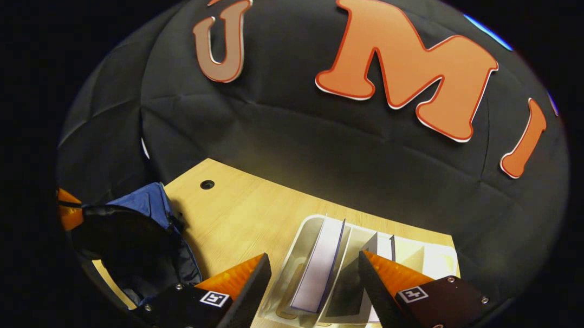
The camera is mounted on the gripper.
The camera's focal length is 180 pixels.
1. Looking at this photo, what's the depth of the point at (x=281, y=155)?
0.535 m.
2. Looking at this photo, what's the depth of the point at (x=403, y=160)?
0.362 m.
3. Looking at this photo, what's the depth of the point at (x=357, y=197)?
0.513 m.
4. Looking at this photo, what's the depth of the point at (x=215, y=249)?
0.394 m.
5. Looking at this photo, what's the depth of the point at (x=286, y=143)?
0.498 m.
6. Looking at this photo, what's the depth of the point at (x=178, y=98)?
0.516 m.
